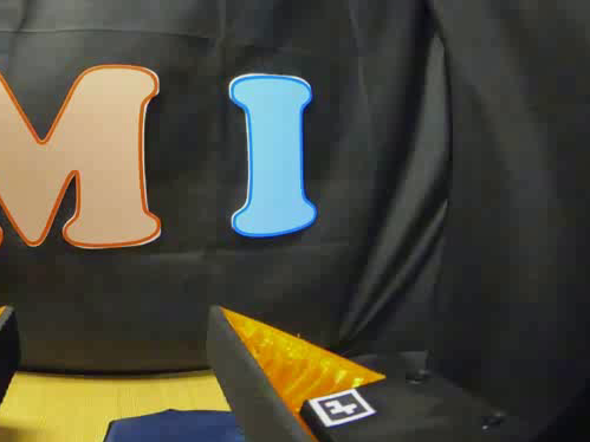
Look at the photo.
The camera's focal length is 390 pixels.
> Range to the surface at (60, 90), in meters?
About 0.395 m
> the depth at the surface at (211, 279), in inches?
About 22.8 in
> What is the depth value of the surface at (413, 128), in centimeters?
About 76.5 cm
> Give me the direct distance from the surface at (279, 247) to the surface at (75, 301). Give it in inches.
About 13.2 in
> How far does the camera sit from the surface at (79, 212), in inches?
About 17.5 in
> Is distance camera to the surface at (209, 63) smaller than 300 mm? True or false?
False
